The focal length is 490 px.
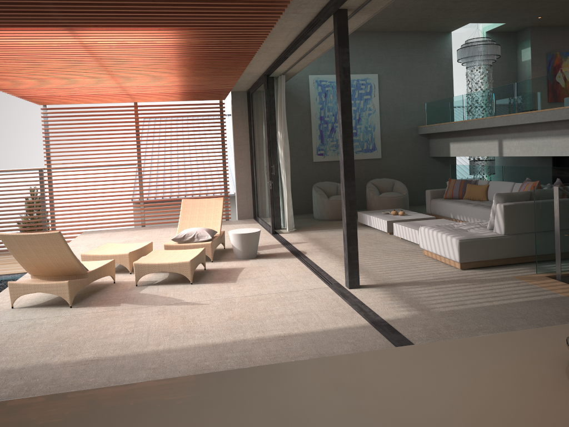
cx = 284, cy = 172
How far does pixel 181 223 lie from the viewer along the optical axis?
7.79 metres

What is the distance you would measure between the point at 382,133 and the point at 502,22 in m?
3.81

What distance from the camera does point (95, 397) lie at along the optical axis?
1.22 m

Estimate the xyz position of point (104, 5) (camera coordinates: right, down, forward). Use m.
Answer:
(-1.47, -1.36, 4.02)

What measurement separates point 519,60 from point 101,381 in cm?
1255

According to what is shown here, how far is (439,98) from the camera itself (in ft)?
40.4

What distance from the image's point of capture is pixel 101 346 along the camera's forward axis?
13.2 ft

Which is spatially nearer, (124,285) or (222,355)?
(222,355)

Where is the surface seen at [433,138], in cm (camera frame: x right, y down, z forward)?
(367, -83, 1211)

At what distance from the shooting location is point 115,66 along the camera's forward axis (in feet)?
22.0

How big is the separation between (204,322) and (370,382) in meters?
3.49

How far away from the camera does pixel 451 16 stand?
427 inches

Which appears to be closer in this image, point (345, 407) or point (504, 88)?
point (345, 407)

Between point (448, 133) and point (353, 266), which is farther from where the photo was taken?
point (448, 133)

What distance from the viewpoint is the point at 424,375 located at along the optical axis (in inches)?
49.2

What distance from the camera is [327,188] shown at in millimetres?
10843

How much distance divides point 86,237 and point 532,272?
804 centimetres

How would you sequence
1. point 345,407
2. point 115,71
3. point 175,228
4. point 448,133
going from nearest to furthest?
point 345,407
point 115,71
point 175,228
point 448,133

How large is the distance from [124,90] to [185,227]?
2991 mm

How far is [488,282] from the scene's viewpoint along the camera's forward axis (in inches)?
205

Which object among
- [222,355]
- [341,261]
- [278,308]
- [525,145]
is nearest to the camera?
[222,355]

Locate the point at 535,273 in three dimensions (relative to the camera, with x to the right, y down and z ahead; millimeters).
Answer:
(2796, 1129, 5461)

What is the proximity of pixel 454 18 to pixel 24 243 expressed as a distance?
31.9 ft
